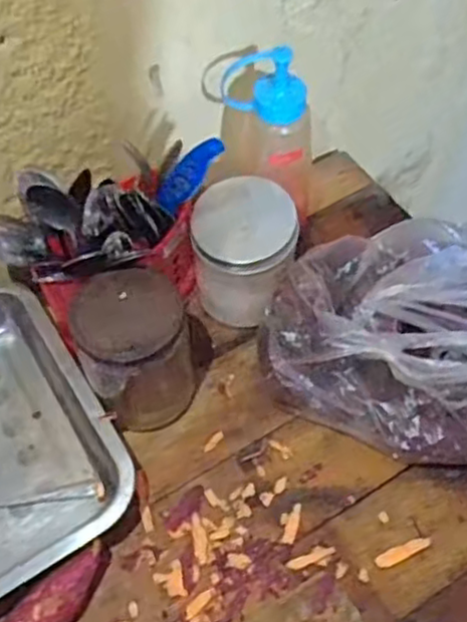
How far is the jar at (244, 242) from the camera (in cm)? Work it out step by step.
Opposite edges: (244, 175), (244, 328)
True size ~ 13.4 cm
Apparent size = 328 - 175 = 153 px
Focal length ~ 710 px
Distance from the camera = focal length * true size / apparent size = 710 * 13.4 / 153 = 62.2 cm
